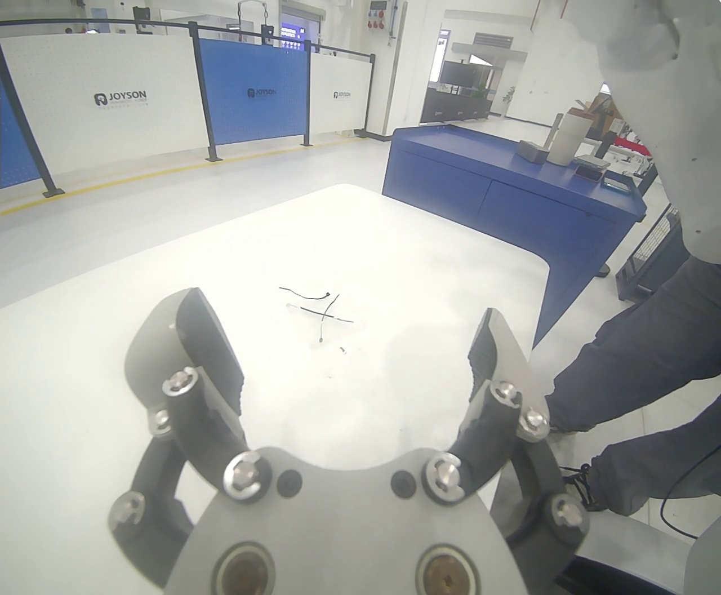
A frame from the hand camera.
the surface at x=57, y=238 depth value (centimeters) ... 162
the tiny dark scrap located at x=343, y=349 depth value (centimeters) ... 35
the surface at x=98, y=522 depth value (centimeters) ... 19
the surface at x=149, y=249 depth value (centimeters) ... 45
